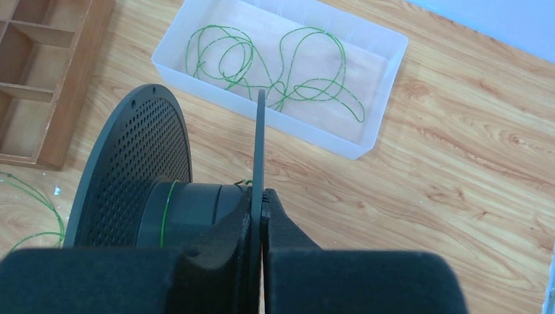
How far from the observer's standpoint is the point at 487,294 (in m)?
0.40

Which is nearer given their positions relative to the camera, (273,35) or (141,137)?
(141,137)

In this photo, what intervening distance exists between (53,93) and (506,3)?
2.017 ft

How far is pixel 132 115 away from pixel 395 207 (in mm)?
359

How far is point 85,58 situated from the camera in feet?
1.32

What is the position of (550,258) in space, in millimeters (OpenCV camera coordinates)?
(361, 134, 413)

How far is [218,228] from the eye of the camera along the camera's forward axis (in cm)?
9.5

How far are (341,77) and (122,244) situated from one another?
38.3 centimetres

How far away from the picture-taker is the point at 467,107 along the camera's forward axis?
457mm

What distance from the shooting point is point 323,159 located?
421mm

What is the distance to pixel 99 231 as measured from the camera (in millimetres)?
120

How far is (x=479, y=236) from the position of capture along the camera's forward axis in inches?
16.26

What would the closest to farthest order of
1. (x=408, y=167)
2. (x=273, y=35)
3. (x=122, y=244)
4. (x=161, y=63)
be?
(x=122, y=244)
(x=161, y=63)
(x=408, y=167)
(x=273, y=35)

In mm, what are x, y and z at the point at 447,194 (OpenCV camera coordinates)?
(230, 51, 423)

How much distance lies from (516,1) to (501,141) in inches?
7.67

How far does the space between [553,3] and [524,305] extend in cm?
39.6

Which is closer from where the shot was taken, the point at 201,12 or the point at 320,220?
the point at 320,220

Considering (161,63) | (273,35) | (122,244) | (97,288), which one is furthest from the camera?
(273,35)

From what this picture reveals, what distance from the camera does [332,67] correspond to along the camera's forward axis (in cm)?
45.3

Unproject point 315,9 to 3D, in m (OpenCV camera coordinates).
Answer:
(0.052, -0.204, 0.429)

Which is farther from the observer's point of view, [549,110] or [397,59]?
[549,110]

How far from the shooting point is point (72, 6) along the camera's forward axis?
1.448ft

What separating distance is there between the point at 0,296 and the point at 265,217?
7.9cm
